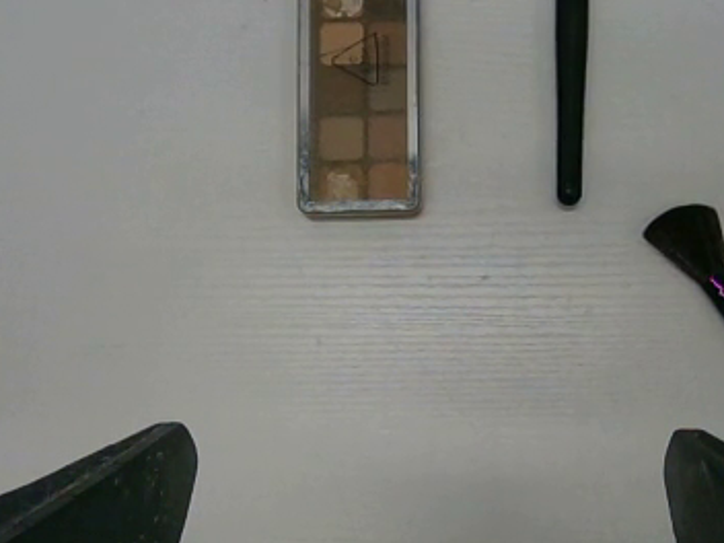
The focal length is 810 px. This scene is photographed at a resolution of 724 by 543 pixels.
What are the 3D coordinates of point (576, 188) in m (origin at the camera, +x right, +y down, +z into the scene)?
(0.089, -0.034, 0.328)

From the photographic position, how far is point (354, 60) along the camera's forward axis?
352 mm

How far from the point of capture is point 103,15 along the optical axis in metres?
0.38

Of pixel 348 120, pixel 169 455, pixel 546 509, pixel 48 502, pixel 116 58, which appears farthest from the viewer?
pixel 116 58

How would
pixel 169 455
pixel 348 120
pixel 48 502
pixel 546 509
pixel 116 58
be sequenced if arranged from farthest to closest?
pixel 116 58
pixel 348 120
pixel 546 509
pixel 169 455
pixel 48 502

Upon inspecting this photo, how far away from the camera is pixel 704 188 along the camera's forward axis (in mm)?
326

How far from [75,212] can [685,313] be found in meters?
0.26

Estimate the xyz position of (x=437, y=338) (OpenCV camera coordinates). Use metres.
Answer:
(0.032, 0.028, 0.333)

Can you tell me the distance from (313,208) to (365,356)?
6.5 centimetres

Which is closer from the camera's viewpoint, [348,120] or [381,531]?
[381,531]

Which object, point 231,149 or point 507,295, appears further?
point 231,149

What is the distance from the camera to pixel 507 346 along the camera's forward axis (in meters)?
0.33

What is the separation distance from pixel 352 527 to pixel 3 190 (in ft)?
0.69

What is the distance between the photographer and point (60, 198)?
36.9 cm

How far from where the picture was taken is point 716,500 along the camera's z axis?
0.12 m

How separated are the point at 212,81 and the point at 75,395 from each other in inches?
5.81

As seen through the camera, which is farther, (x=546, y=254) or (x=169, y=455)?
(x=546, y=254)

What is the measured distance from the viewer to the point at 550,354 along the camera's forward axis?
32.5 cm

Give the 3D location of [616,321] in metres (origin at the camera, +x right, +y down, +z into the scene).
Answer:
(0.105, 0.021, 0.323)

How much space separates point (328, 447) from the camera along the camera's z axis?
0.33 m

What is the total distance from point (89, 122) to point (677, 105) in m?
0.25

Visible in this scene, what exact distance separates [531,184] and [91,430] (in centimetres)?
21.3

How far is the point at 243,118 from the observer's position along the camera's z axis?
362mm
